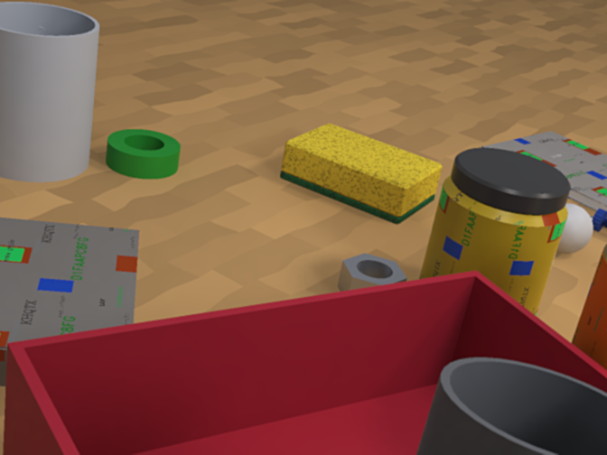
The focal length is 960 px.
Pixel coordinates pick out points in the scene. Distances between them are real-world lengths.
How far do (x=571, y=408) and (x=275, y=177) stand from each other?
0.491 meters

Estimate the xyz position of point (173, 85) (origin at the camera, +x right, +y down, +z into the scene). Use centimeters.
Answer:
(-13.1, -14.3, 96.7)

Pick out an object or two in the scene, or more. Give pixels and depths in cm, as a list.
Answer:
- jar (499,221): 58.6 cm
- mug (32,90): 68.3 cm

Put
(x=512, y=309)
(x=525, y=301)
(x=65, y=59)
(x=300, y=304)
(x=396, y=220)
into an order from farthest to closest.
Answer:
(x=396, y=220)
(x=65, y=59)
(x=525, y=301)
(x=512, y=309)
(x=300, y=304)

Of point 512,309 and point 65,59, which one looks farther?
point 65,59

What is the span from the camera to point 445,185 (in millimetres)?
620

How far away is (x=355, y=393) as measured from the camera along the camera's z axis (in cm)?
52.4

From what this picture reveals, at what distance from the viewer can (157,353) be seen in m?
0.440

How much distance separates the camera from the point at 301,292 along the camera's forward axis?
0.634 meters

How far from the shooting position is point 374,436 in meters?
0.504

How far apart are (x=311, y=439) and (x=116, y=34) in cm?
71.5

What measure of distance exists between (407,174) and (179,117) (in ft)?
0.790

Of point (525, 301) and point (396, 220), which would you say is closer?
point (525, 301)

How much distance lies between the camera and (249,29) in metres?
1.212

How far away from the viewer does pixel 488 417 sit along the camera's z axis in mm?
340

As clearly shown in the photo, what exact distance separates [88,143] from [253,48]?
436 mm

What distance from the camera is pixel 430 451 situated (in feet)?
0.982

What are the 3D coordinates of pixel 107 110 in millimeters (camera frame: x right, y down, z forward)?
(-178, -106, 873)
